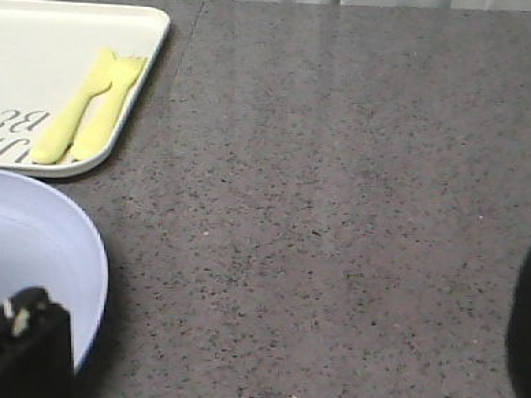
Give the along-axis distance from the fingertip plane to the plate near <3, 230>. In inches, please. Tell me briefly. 9.9 inches along the approach axis.
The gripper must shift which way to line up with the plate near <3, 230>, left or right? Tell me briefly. Should be left.
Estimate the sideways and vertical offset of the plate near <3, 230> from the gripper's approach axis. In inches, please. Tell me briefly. It's 6.3 inches left and 4.5 inches down.
